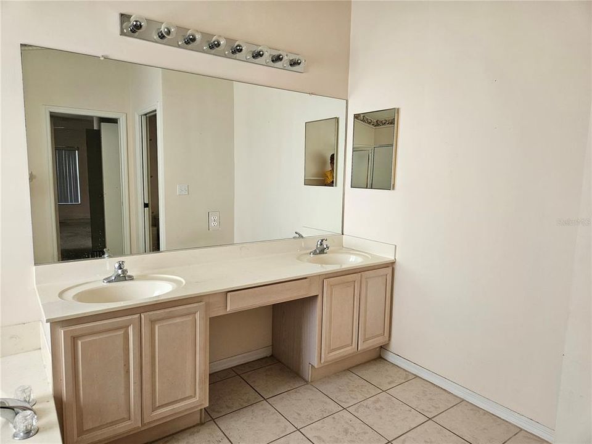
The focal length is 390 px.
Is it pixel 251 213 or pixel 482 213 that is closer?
pixel 482 213

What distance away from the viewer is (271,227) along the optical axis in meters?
2.81

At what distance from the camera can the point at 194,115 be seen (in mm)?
2404

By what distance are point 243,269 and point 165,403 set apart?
83 cm

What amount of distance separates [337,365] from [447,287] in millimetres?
927

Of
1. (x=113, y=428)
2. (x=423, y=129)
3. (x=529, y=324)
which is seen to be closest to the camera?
(x=113, y=428)

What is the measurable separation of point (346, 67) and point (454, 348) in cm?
217

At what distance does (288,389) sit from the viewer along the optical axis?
2523 millimetres

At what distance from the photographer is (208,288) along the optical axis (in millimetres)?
1991

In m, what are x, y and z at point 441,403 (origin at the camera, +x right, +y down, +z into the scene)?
(0.89, 1.10, 2.38)

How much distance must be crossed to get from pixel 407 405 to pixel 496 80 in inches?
76.7

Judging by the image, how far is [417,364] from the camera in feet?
8.89

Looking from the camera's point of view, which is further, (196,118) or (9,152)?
(196,118)

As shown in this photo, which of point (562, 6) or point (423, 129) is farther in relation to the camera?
point (423, 129)

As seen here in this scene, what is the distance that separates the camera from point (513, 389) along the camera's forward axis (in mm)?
2170

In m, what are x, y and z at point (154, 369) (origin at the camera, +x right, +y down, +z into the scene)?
(-0.67, 0.70, 1.86)

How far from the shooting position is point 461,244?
2.39 meters

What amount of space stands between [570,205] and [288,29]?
2026 mm

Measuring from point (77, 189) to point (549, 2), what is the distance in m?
2.56

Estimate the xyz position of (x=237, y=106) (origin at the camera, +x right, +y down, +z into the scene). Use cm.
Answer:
(-38, -76, 256)

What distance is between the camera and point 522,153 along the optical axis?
2.06m

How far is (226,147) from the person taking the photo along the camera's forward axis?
2.56m

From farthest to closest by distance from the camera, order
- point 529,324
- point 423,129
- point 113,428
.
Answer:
point 423,129 → point 529,324 → point 113,428
